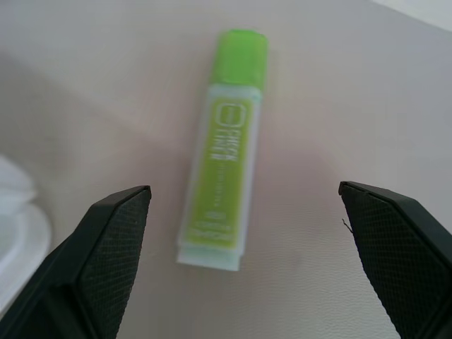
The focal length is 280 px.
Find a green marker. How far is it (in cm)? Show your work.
Position in the image: (226, 183)
Opposite edges: (200, 144), (254, 153)
Size in the image = √((254 - 200)² + (153 - 144)²) = 55 px
Actual size ≈ 2.4 cm
Depth = focal length × actual size / size in the image = 280 × 2.4 / 55 = 12.2 cm
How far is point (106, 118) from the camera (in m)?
0.139
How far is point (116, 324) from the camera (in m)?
0.069
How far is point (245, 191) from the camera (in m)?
0.114
